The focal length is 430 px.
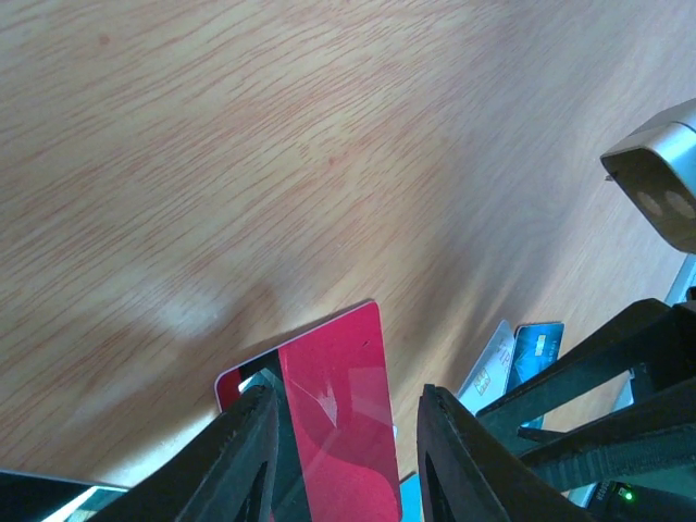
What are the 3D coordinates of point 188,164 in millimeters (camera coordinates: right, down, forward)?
(-31, -19, 85)

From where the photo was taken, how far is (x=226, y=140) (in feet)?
0.293

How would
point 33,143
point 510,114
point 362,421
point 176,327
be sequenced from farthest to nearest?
point 510,114 → point 362,421 → point 176,327 → point 33,143

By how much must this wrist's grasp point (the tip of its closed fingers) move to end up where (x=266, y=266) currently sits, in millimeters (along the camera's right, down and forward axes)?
(-19, -32, 6)

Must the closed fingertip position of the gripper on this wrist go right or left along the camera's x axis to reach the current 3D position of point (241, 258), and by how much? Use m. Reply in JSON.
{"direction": "left", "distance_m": 0.024}

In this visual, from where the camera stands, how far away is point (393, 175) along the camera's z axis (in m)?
0.124

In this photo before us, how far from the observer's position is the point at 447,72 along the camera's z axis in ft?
0.431

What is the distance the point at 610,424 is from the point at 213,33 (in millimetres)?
131

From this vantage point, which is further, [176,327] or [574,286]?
[574,286]

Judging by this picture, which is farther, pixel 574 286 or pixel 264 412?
pixel 574 286

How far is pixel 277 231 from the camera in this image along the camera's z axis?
0.101 meters

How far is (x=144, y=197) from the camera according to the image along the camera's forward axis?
0.265ft

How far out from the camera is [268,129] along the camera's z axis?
0.095 m

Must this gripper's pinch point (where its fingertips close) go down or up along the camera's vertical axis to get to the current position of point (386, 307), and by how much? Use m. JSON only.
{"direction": "up", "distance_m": 0.019}

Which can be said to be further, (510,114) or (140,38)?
(510,114)

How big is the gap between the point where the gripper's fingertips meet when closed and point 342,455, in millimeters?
44

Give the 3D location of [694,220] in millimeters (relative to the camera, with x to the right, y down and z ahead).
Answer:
(96, -10, 116)

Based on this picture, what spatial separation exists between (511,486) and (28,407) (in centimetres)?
8.0

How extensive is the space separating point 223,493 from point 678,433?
0.100m

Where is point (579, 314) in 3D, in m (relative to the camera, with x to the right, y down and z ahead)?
(0.136, 0.033, 0.245)

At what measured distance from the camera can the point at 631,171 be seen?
0.129m

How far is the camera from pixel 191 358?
9.3 cm

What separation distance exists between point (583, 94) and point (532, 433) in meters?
0.153

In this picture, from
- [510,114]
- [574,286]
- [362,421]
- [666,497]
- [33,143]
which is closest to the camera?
[33,143]

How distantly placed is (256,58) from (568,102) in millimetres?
157

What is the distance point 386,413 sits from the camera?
0.141 m

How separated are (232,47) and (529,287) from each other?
0.163 m
